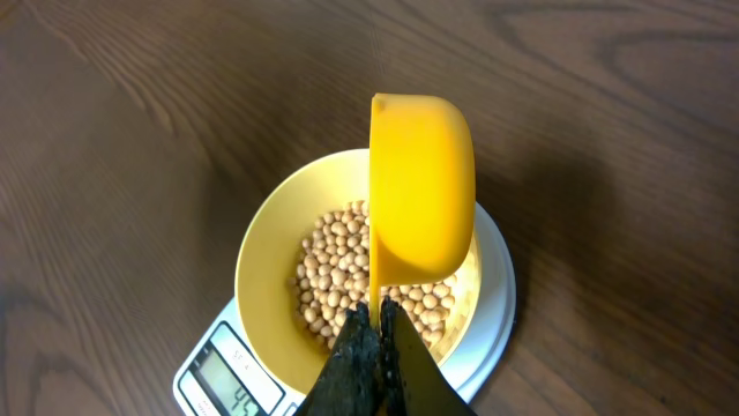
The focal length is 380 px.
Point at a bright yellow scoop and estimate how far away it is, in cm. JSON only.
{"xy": [422, 160], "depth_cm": 10.1}
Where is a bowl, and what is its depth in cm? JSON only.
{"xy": [329, 183], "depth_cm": 20.7}
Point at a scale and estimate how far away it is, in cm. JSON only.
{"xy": [224, 386], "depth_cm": 23.7}
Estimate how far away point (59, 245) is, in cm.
36.0
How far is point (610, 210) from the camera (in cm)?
22.8
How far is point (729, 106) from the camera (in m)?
0.231
